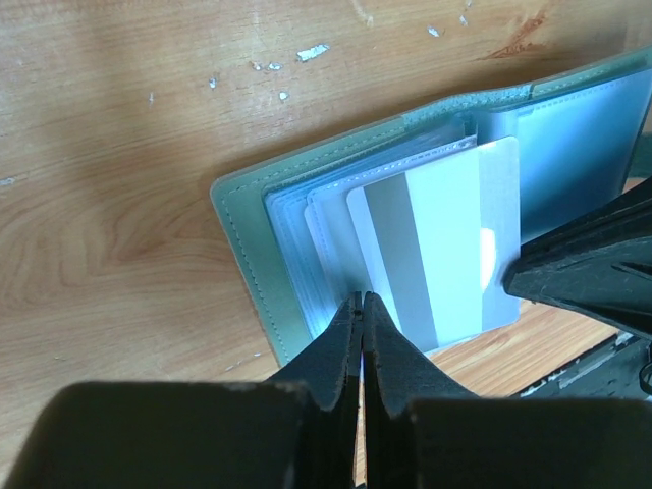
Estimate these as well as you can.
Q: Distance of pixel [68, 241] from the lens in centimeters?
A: 11.4
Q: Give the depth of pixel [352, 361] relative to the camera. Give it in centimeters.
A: 9.0
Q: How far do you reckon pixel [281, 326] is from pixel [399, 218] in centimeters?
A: 5.4
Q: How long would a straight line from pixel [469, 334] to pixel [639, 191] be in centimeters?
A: 8.0
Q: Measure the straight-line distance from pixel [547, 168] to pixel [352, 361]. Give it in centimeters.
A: 11.2
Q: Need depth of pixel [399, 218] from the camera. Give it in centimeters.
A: 13.6
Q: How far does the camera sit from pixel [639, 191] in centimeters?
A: 13.8
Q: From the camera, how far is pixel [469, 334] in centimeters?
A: 17.2
